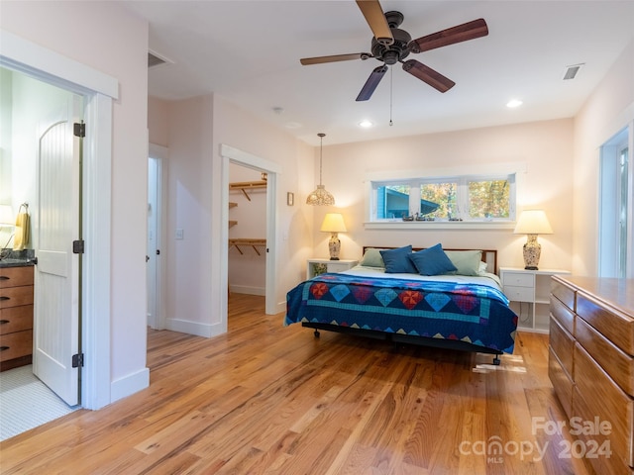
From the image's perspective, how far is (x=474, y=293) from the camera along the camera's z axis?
2.79m

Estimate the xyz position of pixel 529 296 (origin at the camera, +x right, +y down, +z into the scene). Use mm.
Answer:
(2511, 696, 3941)

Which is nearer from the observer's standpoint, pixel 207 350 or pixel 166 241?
pixel 207 350

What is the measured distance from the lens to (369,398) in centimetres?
231

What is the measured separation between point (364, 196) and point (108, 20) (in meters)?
3.85

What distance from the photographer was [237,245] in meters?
6.39

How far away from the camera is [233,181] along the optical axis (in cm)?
640

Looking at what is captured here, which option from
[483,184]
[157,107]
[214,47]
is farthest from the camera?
[483,184]

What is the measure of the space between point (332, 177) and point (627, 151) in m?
3.60

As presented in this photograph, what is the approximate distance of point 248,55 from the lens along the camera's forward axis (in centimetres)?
284

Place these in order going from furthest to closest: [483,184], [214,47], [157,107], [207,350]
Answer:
[483,184] > [157,107] > [207,350] > [214,47]

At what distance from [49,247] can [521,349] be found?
4.22 metres

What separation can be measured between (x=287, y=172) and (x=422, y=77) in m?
2.74

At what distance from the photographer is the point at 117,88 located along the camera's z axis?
2199mm

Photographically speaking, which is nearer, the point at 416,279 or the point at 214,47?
the point at 214,47

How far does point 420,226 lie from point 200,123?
3246mm

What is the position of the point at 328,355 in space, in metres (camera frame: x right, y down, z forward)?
(0.11, 1.12, 3.14)

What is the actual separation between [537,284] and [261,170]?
380 centimetres

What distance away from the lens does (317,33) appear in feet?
8.21

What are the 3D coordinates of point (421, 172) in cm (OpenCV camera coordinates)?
(153, -95, 489)

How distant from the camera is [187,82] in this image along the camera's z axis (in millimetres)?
3352

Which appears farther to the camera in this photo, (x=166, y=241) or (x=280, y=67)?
(x=166, y=241)

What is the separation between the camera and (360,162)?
534 centimetres
